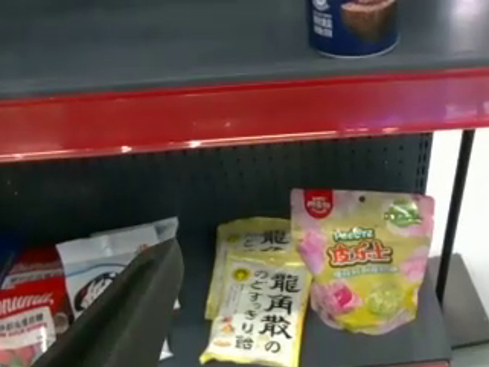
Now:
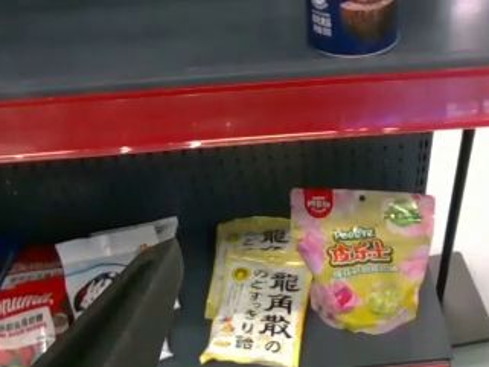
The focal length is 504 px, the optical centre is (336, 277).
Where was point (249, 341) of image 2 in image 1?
[248, 342]
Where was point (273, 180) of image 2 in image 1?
[273, 180]
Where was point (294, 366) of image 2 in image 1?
[294, 366]
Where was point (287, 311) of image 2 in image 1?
[287, 311]
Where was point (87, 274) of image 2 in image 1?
[88, 275]
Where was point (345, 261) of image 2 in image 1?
[344, 261]
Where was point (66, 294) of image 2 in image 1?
[66, 294]
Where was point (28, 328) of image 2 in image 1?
[28, 327]
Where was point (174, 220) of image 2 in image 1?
[174, 220]
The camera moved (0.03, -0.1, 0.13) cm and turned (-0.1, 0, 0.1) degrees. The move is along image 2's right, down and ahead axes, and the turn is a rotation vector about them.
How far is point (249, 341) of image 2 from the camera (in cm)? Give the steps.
Same point in image 1: (248, 342)
Lens distortion: small
Corrected for the turn = (248, 342) rotated by (0.1, 0, -0.1) degrees = (248, 341)
Parallax in x = 248 - 249 = -1 px, too small to triangulate
Estimated depth ~ 67.1 cm
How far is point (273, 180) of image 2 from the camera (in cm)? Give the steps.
Same point in image 1: (273, 180)
Lens distortion: small
Corrected for the turn = (273, 180) rotated by (0.1, 0, -0.1) degrees = (273, 179)
Parallax in y = 179 - 180 = -1 px, too small to triangulate
Estimated depth ~ 79.6 cm
